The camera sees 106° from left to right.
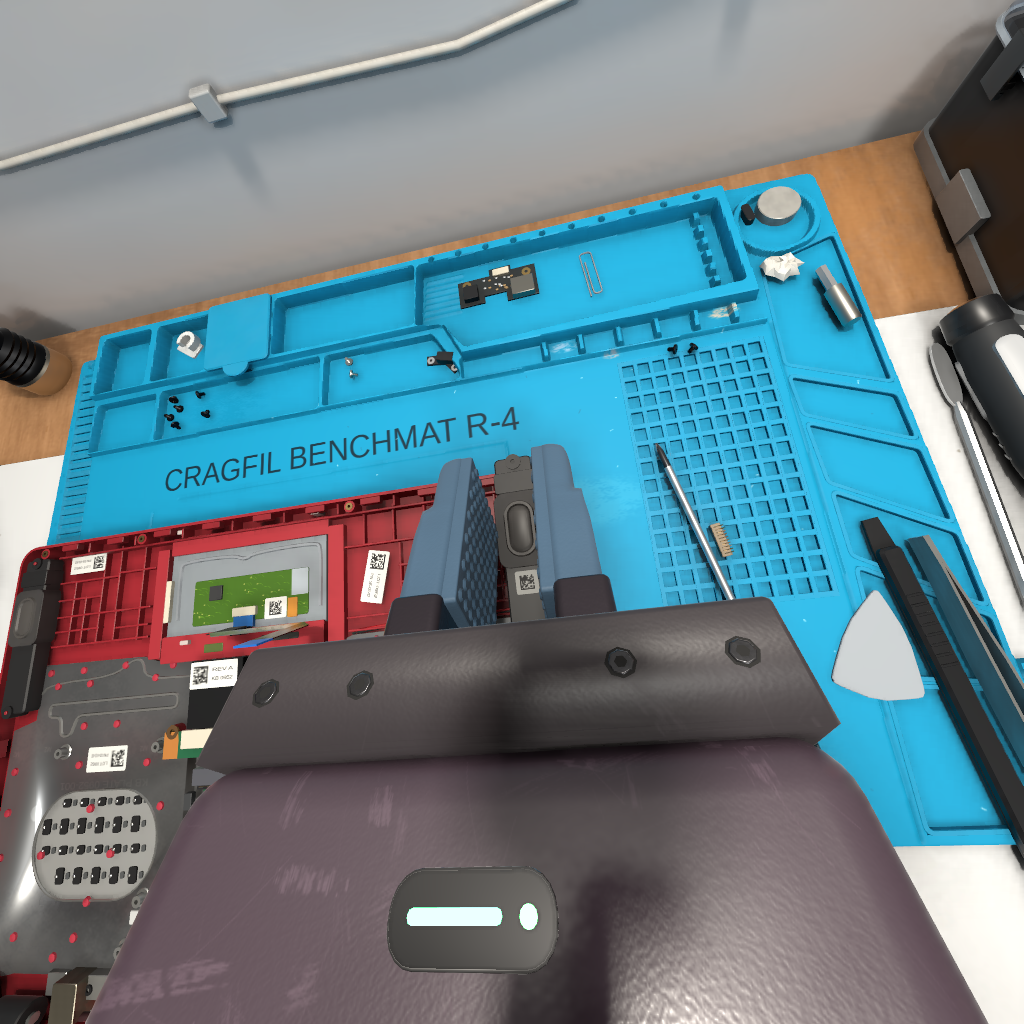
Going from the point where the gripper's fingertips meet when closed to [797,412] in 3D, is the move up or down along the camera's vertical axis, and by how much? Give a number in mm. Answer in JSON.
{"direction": "up", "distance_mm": 38}

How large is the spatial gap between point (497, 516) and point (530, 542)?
16 mm

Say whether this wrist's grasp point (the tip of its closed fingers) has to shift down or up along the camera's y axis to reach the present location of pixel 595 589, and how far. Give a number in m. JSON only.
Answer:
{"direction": "down", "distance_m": 0.021}

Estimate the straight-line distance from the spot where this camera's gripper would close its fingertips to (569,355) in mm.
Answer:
98

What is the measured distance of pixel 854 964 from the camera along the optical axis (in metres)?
0.035

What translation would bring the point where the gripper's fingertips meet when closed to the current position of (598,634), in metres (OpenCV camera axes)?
(0.014, 0.026, -0.068)

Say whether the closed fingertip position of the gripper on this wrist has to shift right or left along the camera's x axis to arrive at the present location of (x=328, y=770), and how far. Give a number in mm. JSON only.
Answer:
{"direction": "left", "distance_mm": 28}

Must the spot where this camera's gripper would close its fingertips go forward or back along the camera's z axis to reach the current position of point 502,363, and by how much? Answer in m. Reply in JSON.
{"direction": "forward", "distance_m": 0.065}

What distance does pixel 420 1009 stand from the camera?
0.126 ft

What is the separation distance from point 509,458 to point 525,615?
58 mm

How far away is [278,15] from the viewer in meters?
0.145

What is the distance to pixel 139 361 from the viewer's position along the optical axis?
242mm

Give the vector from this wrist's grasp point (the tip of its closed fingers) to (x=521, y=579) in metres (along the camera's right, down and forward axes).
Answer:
(0.003, 0.030, 0.006)

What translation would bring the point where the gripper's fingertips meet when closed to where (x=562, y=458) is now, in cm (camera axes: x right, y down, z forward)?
(1.4, -1.0, -2.2)

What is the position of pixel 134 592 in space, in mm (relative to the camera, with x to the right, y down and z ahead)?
(-197, 42, 201)

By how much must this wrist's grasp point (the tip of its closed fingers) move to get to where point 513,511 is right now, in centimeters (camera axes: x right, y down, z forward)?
(0.0, 0.5, 1.0)

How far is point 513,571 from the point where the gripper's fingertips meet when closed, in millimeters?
28

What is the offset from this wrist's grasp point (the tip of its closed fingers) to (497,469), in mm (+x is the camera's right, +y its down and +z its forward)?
(-6, -11, 16)

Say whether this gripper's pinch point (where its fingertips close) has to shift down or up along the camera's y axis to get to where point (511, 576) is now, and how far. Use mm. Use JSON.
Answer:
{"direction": "down", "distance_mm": 29}

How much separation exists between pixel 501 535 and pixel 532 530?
0.012 metres
